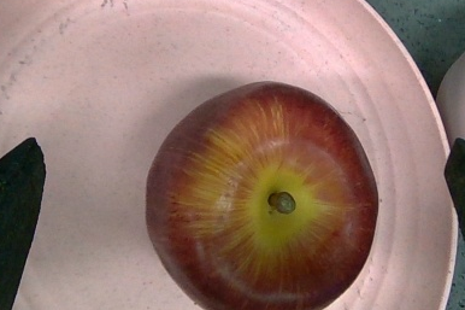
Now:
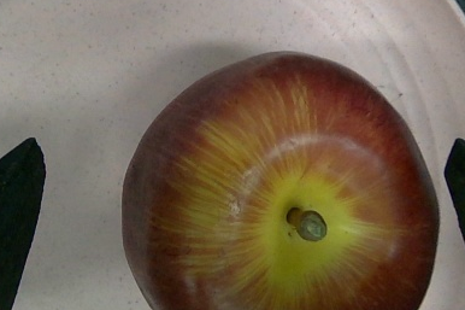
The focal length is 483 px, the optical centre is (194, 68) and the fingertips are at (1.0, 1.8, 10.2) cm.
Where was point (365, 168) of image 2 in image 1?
[322, 162]
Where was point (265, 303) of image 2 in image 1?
[252, 257]
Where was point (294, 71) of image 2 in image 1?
[273, 94]
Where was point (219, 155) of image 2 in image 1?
[221, 151]
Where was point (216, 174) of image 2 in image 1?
[218, 164]
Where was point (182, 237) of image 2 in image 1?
[194, 208]
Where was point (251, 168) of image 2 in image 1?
[242, 161]
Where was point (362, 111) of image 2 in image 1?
[320, 123]
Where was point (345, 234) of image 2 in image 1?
[308, 210]
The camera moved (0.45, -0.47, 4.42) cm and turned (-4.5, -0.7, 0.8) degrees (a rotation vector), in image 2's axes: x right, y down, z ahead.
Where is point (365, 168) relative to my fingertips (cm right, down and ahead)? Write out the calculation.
Match in image 1: (322, 162)
Lens distortion: small
With the camera's turn undone = (322, 162) rotated by (4.5, 0.7, -0.8) degrees = (328, 122)
Parallax in y = 122 - 168 = -46 px
Pixels from centre = 122 - 68 = 54 px
Depth = (focal length · move down - pixels from centre · move ahead) / parallax = (483 · (-0.47) - 54 · 4.42) / (-46) = (-227.01 - 238.68) / (-46) = -465.69 / (-46) = 10.1 cm
Right of the camera = (x - centre x) · depth / focal length = (365 - 194) · 10.1 / 483 = 3.6 cm
Down from the camera = (y - centre y) · depth / focal length = (168 - 68) · 10.1 / 483 = 2.1 cm
Offset = (right, down, depth) - fingertips = (3.6, 2.1, 10.1) - (1.0, 1.8, 10.2) = (2.6, 0.3, -0.1) cm
Between the fingers? maybe
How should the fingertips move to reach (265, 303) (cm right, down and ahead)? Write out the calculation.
Match in image 1: (252, 257)
Lens distortion: small
With the camera's turn undone = (252, 257) rotated by (4.5, 0.7, -0.8) degrees = (259, 214)
Parallax in y = 214 - 303 = -89 px
Pixels from centre = 214 - 68 = 146 px
Depth = (focal length · move down - pixels from centre · move ahead) / parallax = (483 · (-0.47) - 146 · 4.42) / (-89) = (-227.01 - 645.32) / (-89) = -872.33 / (-89) = 9.8 cm
Right of the camera = (x - centre x) · depth / focal length = (265 - 194) · 9.8 / 483 = 1.4 cm
Down from the camera = (y - centre y) · depth / focal length = (303 - 68) · 9.8 / 483 = 4.8 cm
Offset = (right, down, depth) - fingertips = (1.4, 4.8, 9.8) - (1.0, 1.8, 10.2) = (0.4, 3.0, -0.4) cm
Between the fingers? no
